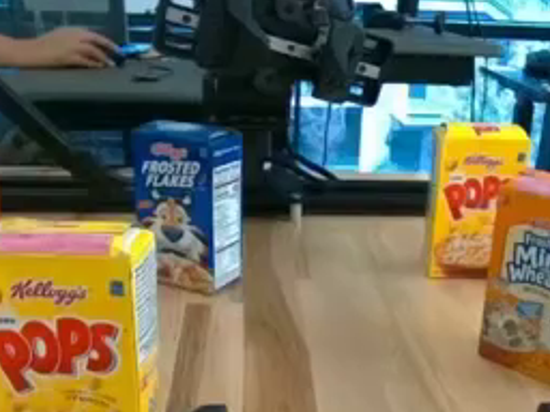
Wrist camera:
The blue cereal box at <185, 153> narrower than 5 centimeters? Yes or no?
No
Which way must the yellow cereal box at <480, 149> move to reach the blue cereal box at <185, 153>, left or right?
Left
